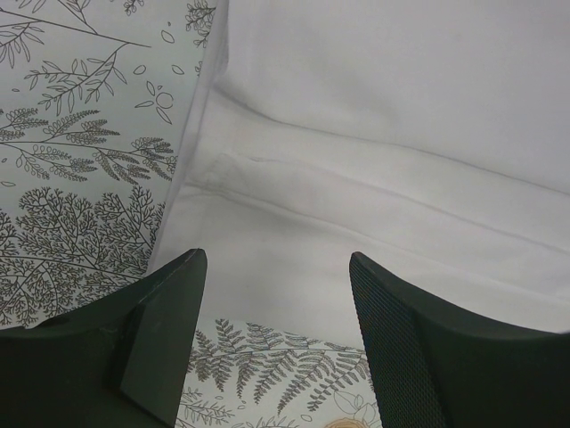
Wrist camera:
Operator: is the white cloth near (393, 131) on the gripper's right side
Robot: yes
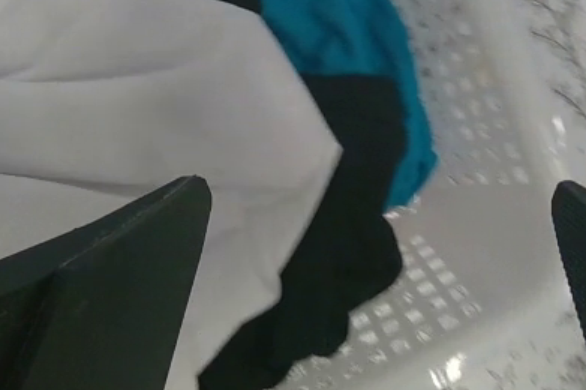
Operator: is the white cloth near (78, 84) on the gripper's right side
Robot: no
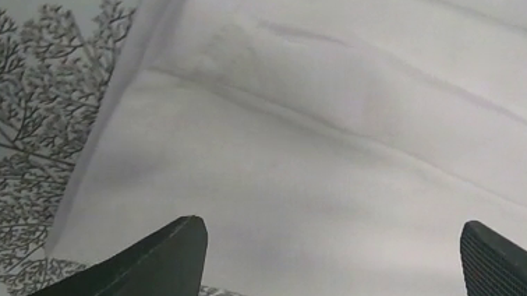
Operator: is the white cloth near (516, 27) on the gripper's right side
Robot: yes
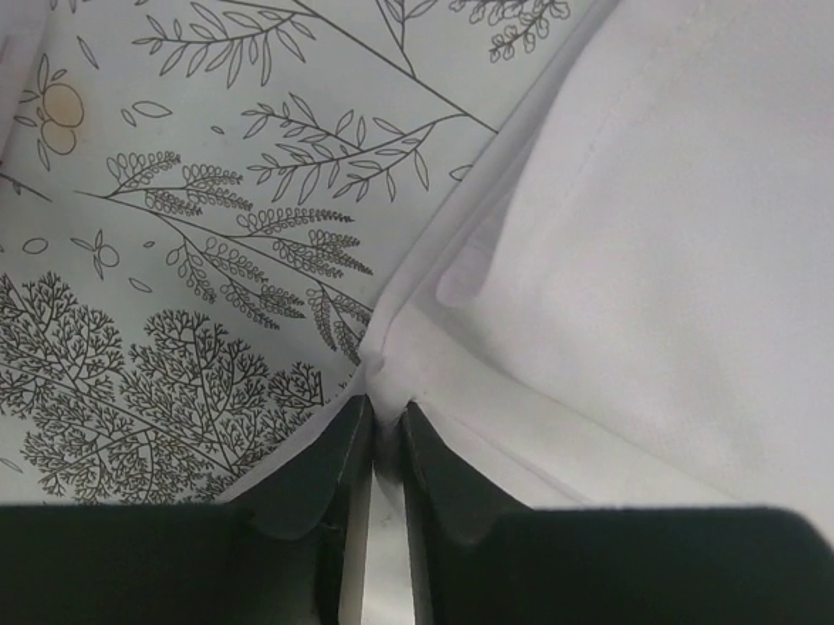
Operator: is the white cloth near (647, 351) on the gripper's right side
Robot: yes
